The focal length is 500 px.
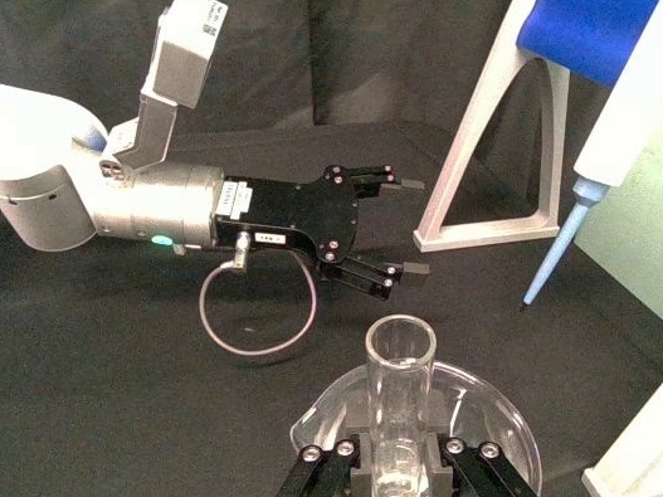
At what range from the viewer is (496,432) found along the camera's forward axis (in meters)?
0.173

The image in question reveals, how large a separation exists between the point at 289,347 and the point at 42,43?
0.533 meters

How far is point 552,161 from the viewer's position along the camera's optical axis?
48.6 centimetres

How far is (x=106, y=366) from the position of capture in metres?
0.379

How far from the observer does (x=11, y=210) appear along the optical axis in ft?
1.069

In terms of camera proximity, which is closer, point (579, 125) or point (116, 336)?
point (116, 336)

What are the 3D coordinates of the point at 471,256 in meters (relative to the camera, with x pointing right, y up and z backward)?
(0.146, -0.008, -0.509)

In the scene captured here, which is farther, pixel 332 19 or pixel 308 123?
pixel 308 123

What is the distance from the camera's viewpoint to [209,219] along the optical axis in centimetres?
33.4

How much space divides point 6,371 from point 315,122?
1.779ft

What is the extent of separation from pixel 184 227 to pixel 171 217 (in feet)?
0.034

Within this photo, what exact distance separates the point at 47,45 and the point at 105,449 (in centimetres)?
54.5

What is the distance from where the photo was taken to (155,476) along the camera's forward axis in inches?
12.21

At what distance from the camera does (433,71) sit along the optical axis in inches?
30.29

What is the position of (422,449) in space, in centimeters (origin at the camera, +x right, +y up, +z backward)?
(2.6, -5.8, -14.1)

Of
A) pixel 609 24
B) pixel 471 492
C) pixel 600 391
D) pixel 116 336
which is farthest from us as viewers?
pixel 116 336

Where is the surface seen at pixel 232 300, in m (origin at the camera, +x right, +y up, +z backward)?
(-0.087, -0.045, -0.439)

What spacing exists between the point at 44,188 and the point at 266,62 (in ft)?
1.493

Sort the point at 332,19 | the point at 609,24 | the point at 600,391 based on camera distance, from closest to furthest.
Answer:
1. the point at 609,24
2. the point at 600,391
3. the point at 332,19

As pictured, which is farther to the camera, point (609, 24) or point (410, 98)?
point (410, 98)

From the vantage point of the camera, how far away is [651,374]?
38.3 centimetres

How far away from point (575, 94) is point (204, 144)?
56.3 cm

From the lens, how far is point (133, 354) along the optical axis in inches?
15.33
